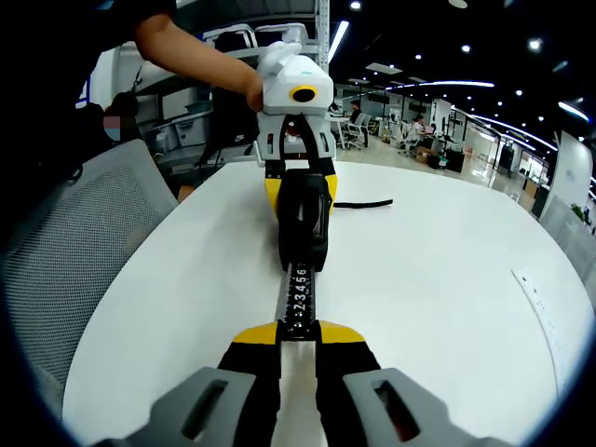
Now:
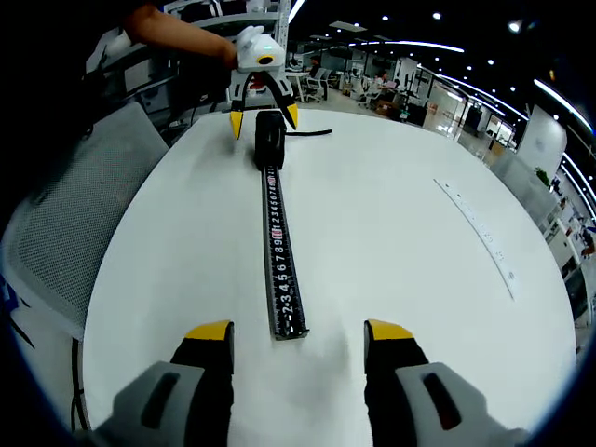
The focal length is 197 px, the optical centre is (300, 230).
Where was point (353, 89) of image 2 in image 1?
[393, 136]
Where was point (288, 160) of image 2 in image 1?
[332, 256]
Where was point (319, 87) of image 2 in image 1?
[360, 133]
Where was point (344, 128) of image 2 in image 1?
[401, 192]
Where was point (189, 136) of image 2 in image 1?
[206, 189]
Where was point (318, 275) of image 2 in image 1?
out of view
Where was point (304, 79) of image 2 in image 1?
[345, 125]
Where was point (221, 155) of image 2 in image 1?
[235, 231]
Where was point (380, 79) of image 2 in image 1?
[418, 124]
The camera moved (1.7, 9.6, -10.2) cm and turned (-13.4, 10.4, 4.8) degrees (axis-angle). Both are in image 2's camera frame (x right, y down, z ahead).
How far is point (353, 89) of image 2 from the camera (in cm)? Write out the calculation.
Same point in image 1: (393, 136)
Lens distortion: too large to triangulate
Depth ≈ 405.1 cm
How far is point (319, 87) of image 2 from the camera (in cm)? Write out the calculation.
Same point in image 1: (360, 133)
Lens distortion: too large to triangulate
Depth ≈ 344.9 cm
